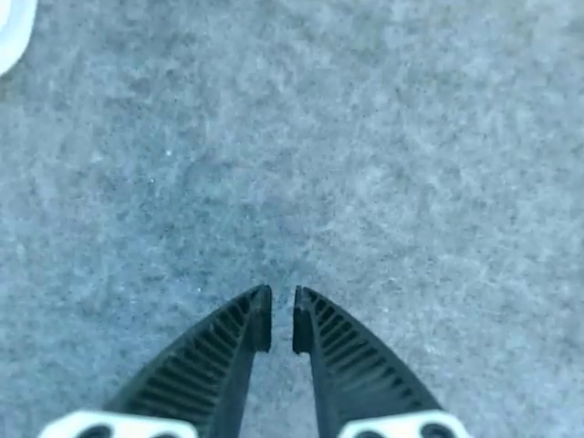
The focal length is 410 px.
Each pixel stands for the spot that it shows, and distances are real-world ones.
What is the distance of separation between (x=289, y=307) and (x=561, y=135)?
0.367 feet

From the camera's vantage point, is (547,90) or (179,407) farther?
(547,90)

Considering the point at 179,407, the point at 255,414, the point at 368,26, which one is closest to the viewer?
the point at 179,407

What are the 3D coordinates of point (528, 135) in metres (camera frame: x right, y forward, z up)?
(0.079, 0.145, 0.029)

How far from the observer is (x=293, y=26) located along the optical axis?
15.3 centimetres

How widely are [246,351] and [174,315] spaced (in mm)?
39

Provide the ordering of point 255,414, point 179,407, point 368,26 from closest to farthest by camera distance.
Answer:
point 179,407 < point 255,414 < point 368,26

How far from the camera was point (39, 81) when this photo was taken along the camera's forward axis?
0.499 ft

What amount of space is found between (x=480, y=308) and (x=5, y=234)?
0.534ft

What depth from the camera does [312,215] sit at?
142 mm

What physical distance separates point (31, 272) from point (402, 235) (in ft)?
0.417

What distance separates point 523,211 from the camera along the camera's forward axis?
0.141m

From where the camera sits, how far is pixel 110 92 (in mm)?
150

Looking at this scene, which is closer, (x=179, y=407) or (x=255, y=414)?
(x=179, y=407)

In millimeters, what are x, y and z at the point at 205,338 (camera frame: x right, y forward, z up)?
(-24, 104, -30)

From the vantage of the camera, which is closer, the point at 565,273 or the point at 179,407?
the point at 179,407

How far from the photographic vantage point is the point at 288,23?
154 millimetres

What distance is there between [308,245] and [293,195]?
0.018 m

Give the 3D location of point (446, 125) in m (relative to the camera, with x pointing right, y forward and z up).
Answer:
(0.051, 0.146, 0.033)

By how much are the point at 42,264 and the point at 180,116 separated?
0.227ft

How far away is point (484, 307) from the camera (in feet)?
0.446

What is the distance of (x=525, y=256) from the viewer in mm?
138

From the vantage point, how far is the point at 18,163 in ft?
0.482
